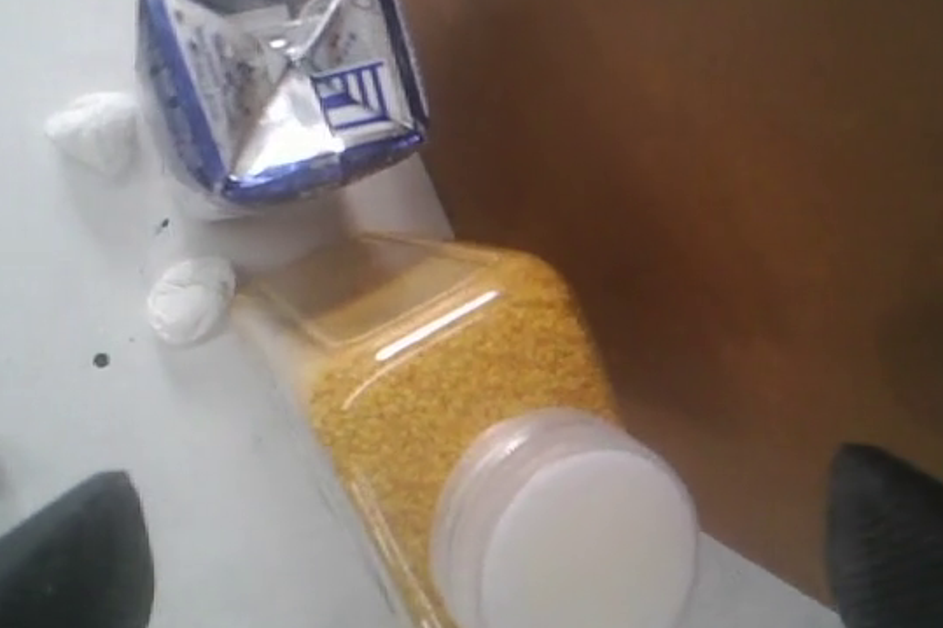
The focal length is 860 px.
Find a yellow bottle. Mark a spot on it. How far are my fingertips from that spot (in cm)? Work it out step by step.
Where the fingertips would meet: pixel (482, 539), depth ≈ 12.0 cm
Yellow bottle: pixel (532, 534), depth ≈ 12.6 cm
Ahead = object depth - fingertip depth = 12.6 - 12.0 = 0.6 cm
Right of the fingertips ≈ 0.7 cm
Down from the fingertips ≈ 0.1 cm
Distance = √(ahead² + right² + down²) = √(0.6² + 0.7² + 0.1²) = 0.9 cm
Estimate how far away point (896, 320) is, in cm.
12.2
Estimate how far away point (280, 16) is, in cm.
16.2
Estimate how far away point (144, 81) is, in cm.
17.4
